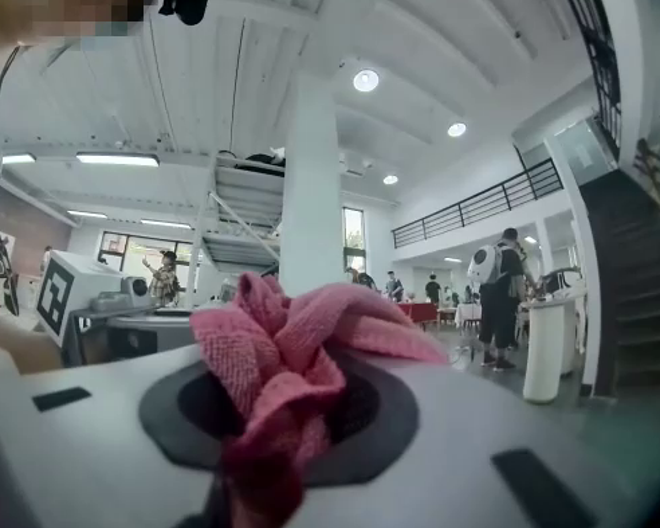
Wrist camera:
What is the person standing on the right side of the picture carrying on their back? A white backpack
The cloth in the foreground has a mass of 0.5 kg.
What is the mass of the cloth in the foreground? 0.5 kg
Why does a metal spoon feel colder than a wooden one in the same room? Metal conducts heat away from your hand faster than wood does.
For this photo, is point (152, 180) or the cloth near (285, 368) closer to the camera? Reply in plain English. The cloth near (285, 368) is in front.
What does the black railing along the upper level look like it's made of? It looks like it is made of metal.
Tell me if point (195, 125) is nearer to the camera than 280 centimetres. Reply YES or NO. YES.
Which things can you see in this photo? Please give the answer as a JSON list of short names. ["cloth", "pillar", "people", "ceiling lights", "railing", "staircase", "windows", "backpack", "black-and-white marker", "shelving"]
